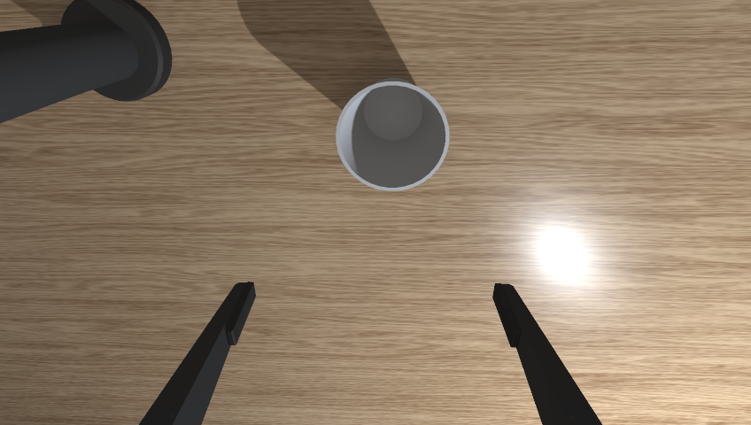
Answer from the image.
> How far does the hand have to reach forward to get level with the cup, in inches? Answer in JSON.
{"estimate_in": 11.4}
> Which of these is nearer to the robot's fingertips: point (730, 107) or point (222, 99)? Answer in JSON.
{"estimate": "point (222, 99)"}
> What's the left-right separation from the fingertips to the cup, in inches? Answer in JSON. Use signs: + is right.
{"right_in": 0.6}
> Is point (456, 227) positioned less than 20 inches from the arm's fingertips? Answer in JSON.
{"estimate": true}
